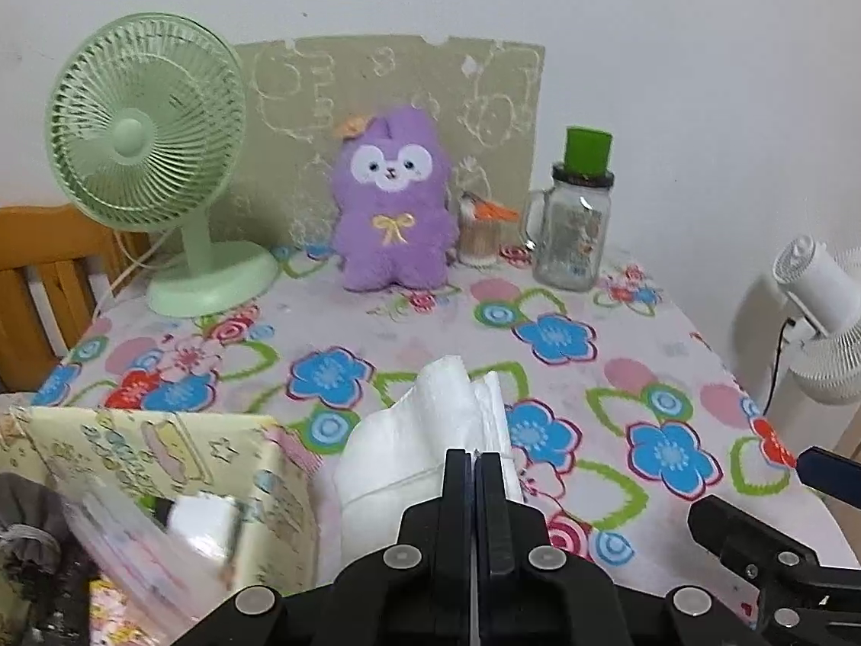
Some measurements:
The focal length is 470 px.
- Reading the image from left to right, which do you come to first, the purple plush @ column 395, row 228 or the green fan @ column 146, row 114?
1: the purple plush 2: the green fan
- 2
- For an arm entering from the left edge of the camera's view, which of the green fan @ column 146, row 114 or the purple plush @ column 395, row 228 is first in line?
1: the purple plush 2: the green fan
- 2
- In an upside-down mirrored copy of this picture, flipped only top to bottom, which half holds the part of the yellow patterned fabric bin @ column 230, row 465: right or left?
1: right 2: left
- 2
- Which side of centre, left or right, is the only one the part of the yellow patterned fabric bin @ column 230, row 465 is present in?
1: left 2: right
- 1
